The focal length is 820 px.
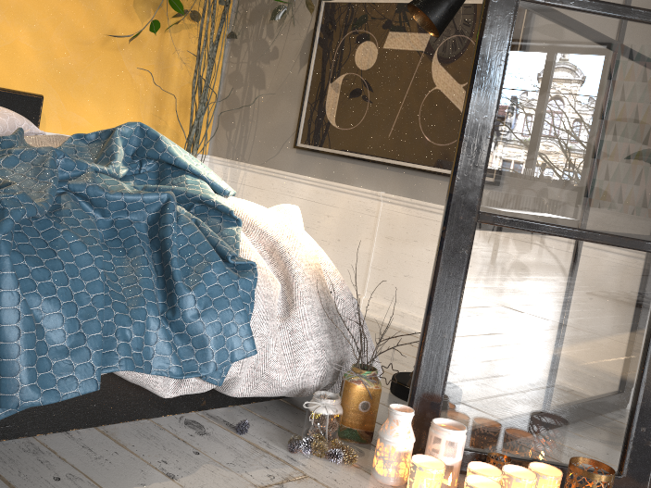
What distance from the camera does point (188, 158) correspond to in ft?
8.26

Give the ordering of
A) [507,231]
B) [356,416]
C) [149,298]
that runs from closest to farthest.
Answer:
[149,298] → [507,231] → [356,416]

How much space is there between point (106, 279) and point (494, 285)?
3.10 ft

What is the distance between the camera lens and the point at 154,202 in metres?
2.07

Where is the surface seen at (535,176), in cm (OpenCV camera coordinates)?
(52, -17, 203)

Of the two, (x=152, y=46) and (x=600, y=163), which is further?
(x=152, y=46)

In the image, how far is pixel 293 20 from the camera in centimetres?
437

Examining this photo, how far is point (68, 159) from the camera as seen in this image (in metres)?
2.04

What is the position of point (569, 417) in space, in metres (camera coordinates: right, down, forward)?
(0.62, 0.44, 2.11)

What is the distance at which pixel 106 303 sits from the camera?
1.84 metres

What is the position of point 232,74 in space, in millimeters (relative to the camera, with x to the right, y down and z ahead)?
(-537, -984, 4704)

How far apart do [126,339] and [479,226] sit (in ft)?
2.92

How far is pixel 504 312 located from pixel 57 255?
3.54 feet

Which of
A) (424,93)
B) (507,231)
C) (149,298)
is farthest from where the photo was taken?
(424,93)

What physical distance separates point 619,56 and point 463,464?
42.7 inches

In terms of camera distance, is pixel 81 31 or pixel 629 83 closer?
pixel 629 83

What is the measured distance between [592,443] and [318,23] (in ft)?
9.11

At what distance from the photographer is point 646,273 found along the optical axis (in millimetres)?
2065

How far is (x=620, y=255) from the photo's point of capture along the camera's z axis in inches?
81.0

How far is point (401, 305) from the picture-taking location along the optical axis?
3.84 meters

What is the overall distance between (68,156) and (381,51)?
87.7 inches

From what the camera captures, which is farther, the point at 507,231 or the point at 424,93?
the point at 424,93

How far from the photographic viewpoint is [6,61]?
381 cm
